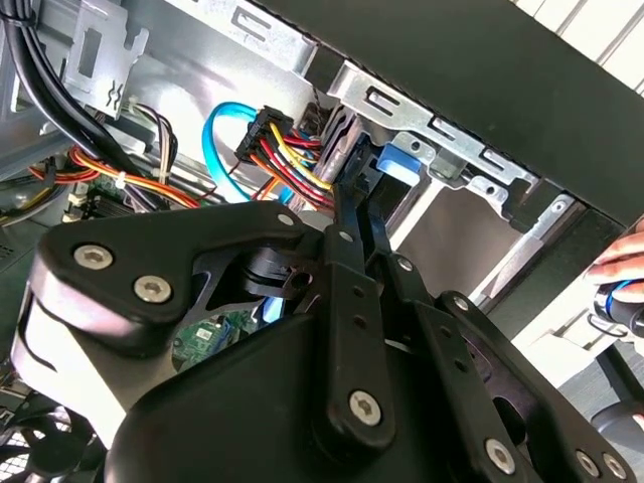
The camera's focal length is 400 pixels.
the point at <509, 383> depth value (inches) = 3.9
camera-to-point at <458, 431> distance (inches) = 2.7
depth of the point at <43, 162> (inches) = 10.5
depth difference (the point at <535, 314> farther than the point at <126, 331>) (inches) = 4.0
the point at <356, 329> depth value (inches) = 3.2
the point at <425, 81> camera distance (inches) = 4.9
